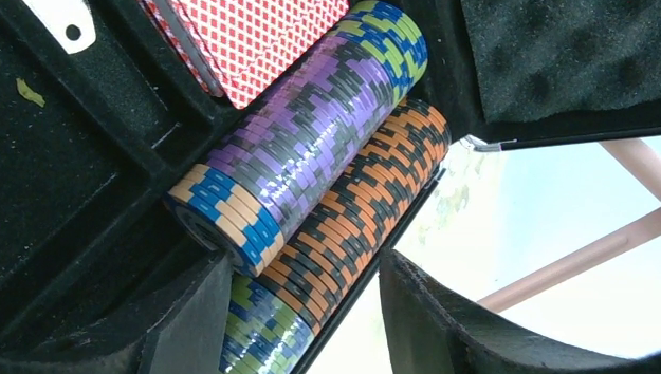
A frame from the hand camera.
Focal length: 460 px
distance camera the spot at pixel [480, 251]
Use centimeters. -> Estimated at 38.2 cm.
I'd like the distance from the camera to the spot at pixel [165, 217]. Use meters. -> Maybe 0.150 m.
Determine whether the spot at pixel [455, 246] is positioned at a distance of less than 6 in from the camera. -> nope
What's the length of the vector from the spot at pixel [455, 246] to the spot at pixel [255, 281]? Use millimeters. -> approx 224 mm
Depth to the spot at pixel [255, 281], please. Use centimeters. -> The camera is 15.6 cm from the spot at pixel [255, 281].
